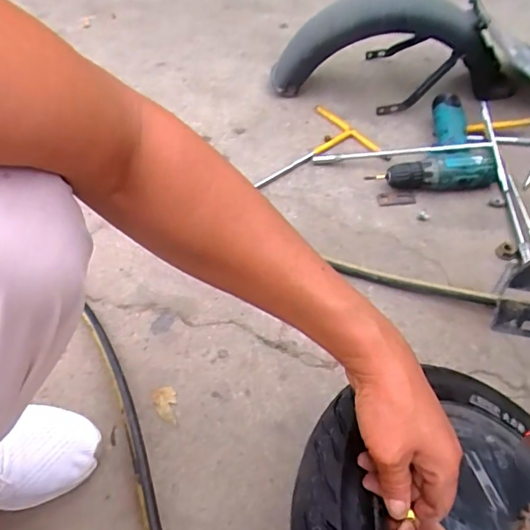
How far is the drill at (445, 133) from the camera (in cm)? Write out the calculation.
Edge pixels: (384, 176), (497, 176)
Actual span ~ 19.3 cm
Span in the image = 497 - 384 = 113 px
Focal length ~ 480 px
Depth = focal length * actual span / span in the image = 480 * 19.3 / 113 = 82.0 cm
